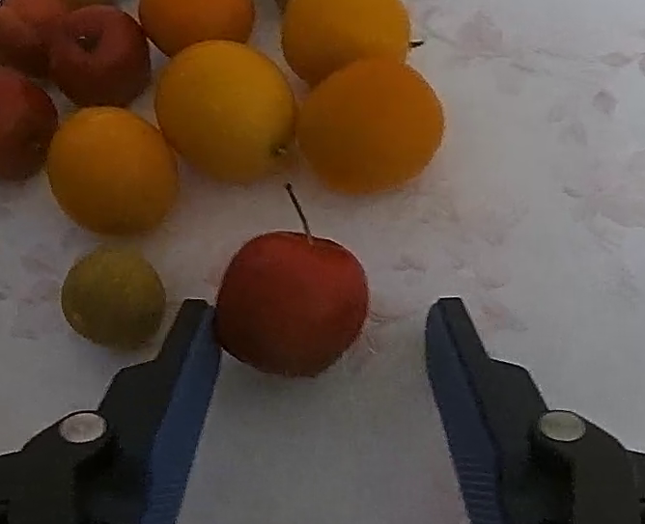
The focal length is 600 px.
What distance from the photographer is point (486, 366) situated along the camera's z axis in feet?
0.319

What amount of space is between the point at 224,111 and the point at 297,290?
5.2 centimetres

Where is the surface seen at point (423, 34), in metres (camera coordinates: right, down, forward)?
(0.032, -0.071, 0.175)

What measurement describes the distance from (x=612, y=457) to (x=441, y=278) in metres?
0.073

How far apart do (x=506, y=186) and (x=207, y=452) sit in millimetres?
99

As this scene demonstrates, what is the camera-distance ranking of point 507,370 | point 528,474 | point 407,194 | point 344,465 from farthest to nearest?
point 407,194, point 344,465, point 507,370, point 528,474

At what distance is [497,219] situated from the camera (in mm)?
146

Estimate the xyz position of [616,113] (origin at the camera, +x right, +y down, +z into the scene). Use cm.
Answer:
(8.6, -4.0, 15.4)

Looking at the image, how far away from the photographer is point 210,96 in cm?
13.8

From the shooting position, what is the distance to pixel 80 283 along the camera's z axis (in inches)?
5.06

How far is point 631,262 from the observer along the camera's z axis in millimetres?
135

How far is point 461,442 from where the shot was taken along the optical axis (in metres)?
0.094

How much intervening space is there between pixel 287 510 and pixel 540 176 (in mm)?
104

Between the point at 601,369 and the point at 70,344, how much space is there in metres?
0.129

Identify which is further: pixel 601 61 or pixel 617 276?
pixel 601 61

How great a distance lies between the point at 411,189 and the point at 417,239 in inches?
0.57

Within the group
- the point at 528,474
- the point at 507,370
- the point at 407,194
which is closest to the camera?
the point at 528,474

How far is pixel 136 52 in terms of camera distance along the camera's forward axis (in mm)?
156

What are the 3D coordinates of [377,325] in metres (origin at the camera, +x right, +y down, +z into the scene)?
(0.013, 0.015, 0.138)

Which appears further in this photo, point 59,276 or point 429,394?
point 59,276

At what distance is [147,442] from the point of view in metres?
0.080

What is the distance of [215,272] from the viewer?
14.8 centimetres

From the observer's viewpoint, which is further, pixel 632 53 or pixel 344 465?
pixel 632 53
